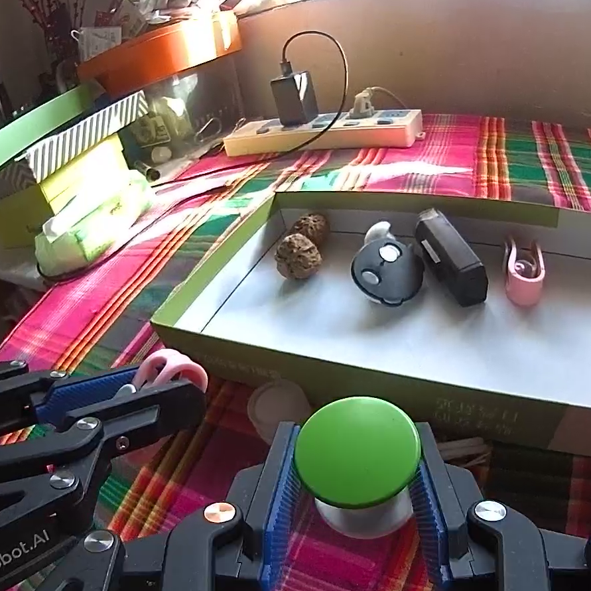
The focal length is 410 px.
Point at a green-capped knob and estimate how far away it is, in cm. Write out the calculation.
Location: (357, 450)
Edge pixels: (302, 480), (414, 424)
Span in pixels = sqrt((414 - 302)^2 + (480 - 424)^2) = 125 px
Actual span: about 3.2 cm
Distance from the camera = focal length * actual span / span in pixels = 410 * 3.2 / 125 = 10.5 cm
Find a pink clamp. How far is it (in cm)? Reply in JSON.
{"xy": [526, 274], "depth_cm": 21.6}
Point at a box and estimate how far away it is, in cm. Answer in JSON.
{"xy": [556, 373], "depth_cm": 17.9}
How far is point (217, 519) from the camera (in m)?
0.075
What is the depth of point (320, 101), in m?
0.597
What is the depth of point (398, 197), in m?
0.257
